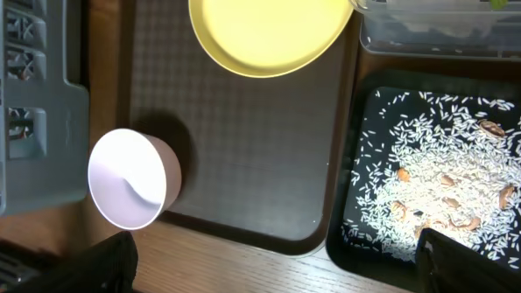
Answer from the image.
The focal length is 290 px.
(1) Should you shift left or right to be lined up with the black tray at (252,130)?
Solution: left
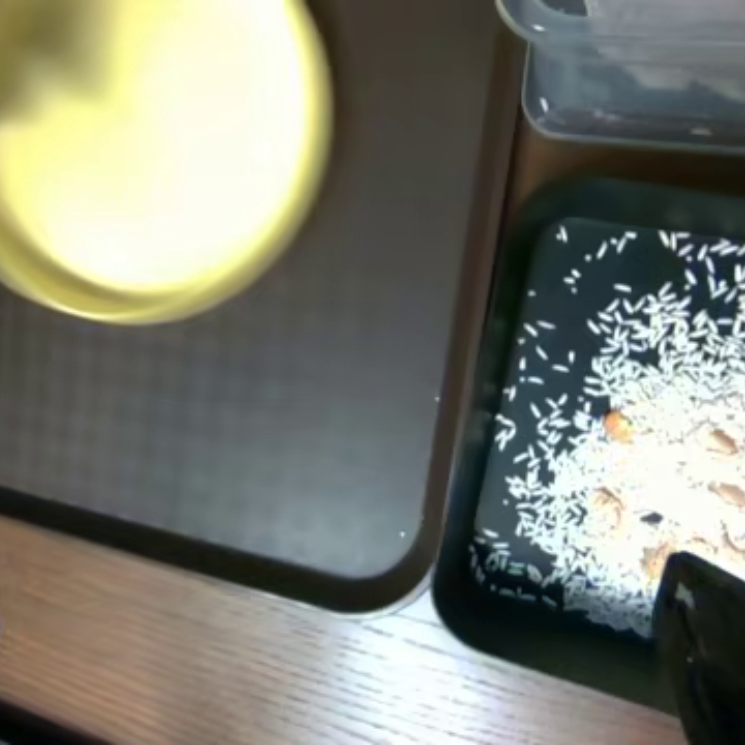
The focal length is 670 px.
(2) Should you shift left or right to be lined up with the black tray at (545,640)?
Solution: right
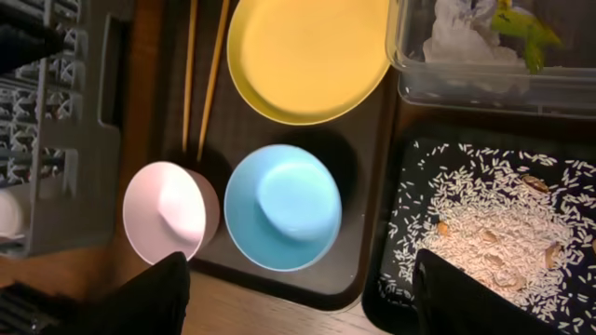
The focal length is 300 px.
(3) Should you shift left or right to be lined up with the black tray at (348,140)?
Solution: right
